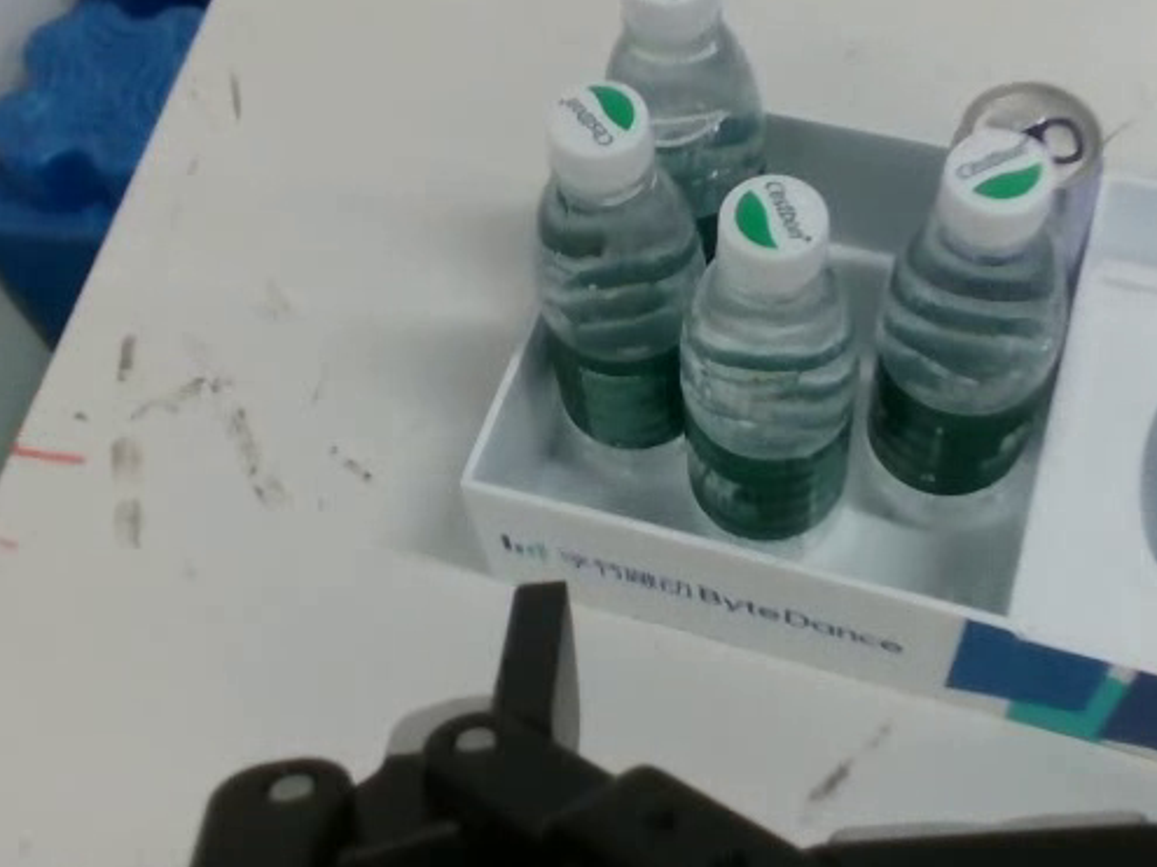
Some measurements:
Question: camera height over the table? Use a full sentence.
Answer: The camera is 508 mm above the table.

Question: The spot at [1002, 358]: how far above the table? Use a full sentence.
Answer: Relative to the table, the height of the spot at [1002, 358] is 125 mm.

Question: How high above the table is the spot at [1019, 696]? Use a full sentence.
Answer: Measured up from the table, the spot at [1019, 696] is at 24 mm.

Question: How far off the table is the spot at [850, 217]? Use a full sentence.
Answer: The spot at [850, 217] is 24 mm above the table.

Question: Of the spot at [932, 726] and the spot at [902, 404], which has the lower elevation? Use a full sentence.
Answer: Of the spot at [932, 726] and the spot at [902, 404], the spot at [932, 726] is lower.

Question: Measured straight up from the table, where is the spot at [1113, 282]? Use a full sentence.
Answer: Relative to the table, the height of the spot at [1113, 282] is 76 mm.

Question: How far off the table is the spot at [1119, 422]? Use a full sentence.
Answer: The spot at [1119, 422] is 75 mm above the table.

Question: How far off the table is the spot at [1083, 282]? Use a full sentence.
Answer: Measured up from the table, the spot at [1083, 282] is at 78 mm.

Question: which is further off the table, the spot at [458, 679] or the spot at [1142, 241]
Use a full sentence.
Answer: The one that's higher is the spot at [1142, 241].

